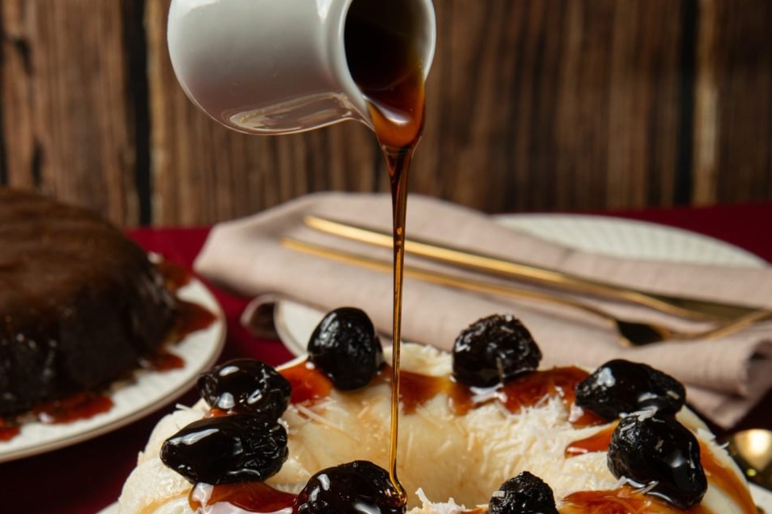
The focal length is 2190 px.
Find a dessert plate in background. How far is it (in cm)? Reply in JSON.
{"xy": [563, 232], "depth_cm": 115.4}
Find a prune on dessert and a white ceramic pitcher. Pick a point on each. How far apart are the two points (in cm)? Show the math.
Prune on dessert: pixel (226, 450), depth ~ 67.8 cm
White ceramic pitcher: pixel (286, 26), depth ~ 62.6 cm
Gap in the image plane ~ 12.1 cm
Depth gap = 67.8 - 62.6 = 5.2 cm
Distance = sqrt(gap in the image plane**2 + depth gap**2) = sqrt(12.1**2 + 5.2**2) = 13.2 cm
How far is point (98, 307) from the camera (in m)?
0.969
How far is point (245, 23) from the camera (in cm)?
63.0
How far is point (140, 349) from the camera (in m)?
0.993
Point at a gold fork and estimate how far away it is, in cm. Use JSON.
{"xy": [538, 296], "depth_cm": 101.1}
